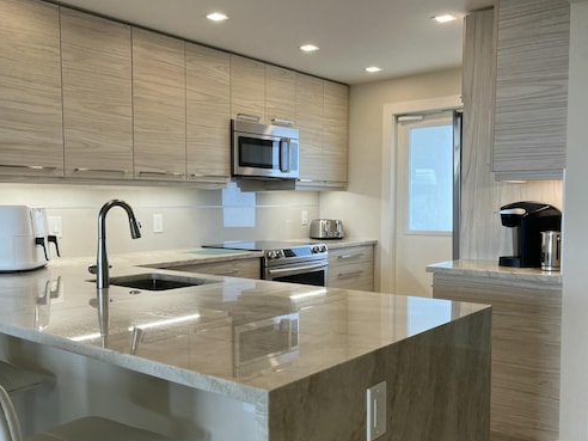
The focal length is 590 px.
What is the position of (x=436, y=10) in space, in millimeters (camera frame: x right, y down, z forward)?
(770, -1134, 3239)

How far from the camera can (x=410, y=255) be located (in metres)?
4.95

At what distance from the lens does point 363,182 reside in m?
5.16

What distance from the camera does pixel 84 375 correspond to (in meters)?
1.89

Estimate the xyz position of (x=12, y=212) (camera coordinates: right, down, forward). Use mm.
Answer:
(-1278, -38, 2657)

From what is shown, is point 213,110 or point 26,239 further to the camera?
point 213,110

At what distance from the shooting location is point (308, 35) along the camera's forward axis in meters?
3.71

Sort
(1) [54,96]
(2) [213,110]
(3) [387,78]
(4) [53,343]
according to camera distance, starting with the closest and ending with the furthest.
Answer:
1. (4) [53,343]
2. (1) [54,96]
3. (2) [213,110]
4. (3) [387,78]

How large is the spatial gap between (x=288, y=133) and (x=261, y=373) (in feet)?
11.8

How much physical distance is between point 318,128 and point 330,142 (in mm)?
202

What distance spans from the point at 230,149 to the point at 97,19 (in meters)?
1.21

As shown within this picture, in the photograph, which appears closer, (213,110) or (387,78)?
(213,110)

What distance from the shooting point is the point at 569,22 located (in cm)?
263

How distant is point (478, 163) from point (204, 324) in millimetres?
2186

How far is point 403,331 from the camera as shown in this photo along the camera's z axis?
4.63 feet

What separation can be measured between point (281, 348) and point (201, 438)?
51 centimetres

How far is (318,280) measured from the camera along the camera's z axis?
4407 mm

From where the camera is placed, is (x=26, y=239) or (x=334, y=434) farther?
(x=26, y=239)

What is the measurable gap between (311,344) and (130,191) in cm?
284

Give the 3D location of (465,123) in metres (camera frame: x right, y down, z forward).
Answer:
(0.93, -0.53, 3.25)

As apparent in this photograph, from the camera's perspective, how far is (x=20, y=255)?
265cm

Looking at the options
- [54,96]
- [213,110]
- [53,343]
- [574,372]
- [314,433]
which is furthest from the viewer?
[213,110]

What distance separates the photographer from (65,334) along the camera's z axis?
54.1 inches
